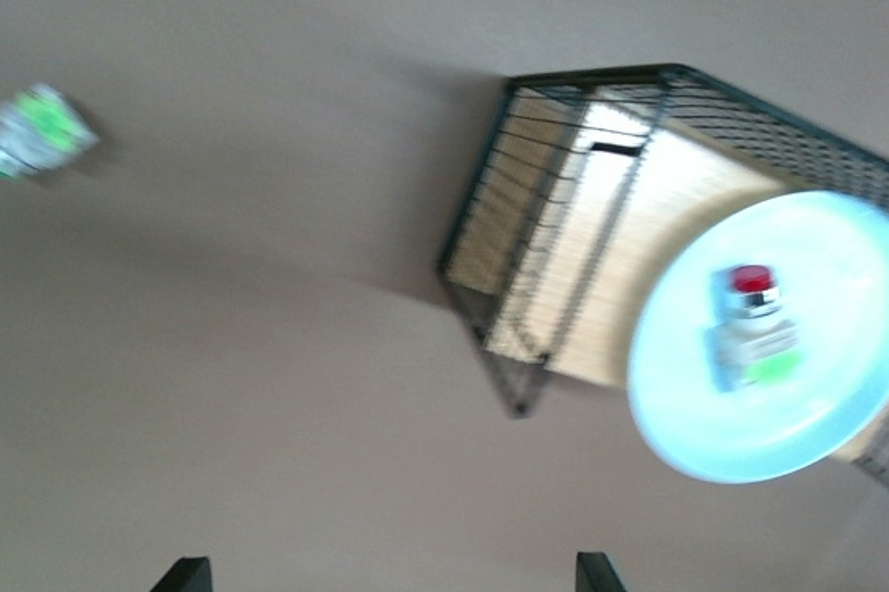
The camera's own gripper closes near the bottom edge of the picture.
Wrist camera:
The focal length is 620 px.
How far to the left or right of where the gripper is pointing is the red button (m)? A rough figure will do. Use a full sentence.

The left/right displacement of the red button relative to the tool tip is 0.19 meters right.

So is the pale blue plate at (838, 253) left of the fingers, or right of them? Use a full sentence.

To grasp the pale blue plate, the jaws have to slide right.

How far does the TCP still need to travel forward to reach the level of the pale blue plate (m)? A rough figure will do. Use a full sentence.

For the fingertips to be even with the pale blue plate, the arm must advance 0.20 meters.

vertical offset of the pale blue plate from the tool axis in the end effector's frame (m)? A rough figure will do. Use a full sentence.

The up/down offset of the pale blue plate from the tool axis, in the end effector's frame, is 0.09 meters up.

